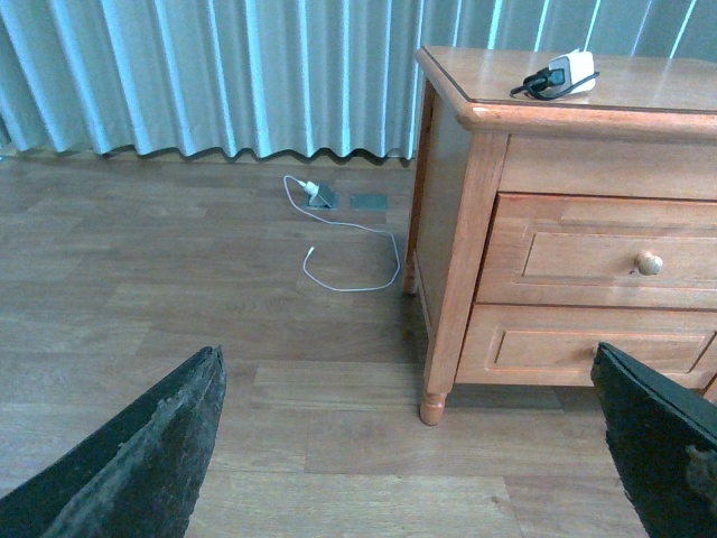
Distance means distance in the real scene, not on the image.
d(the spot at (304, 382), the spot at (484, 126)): 546mm
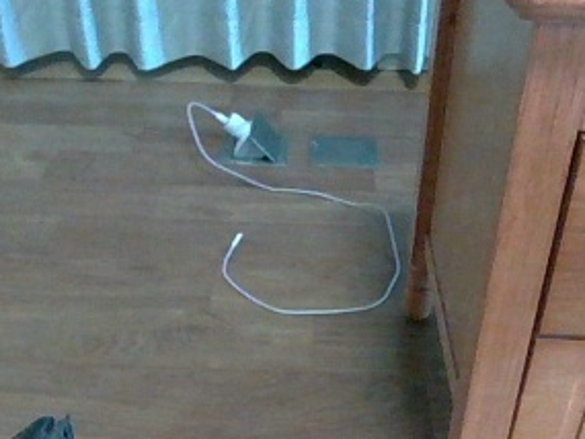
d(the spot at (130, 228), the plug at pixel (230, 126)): 329mm
